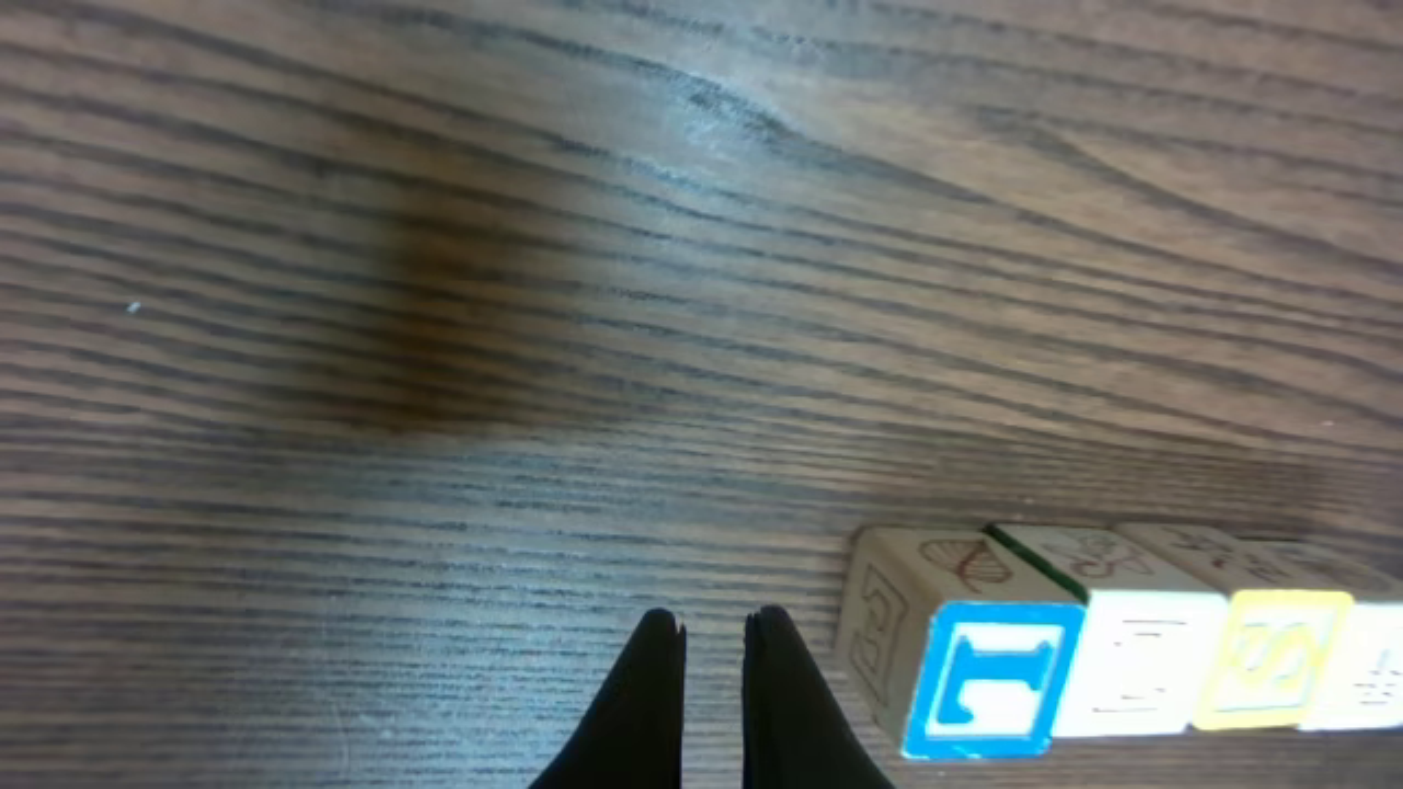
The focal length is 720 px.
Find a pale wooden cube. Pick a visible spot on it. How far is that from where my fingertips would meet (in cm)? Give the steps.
Where the fingertips would meet: at (696, 648), depth ≈ 9.5 cm
Pale wooden cube: at (956, 625), depth ≈ 11.6 cm
Forward = object depth - fingertip depth = 11.6 - 9.5 = 2.1 cm
Right of the fingertips ≈ 4.2 cm
Down from the fingertips ≈ 0.4 cm
Total distance = √(forward² + right² + down²) = √(2.1² + 4.2² + 0.4²) = 4.7 cm
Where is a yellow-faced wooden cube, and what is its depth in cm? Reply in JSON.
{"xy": [1287, 614], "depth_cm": 13.3}
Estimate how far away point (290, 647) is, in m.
0.123
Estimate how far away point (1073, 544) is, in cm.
14.3
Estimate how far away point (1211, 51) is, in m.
0.134
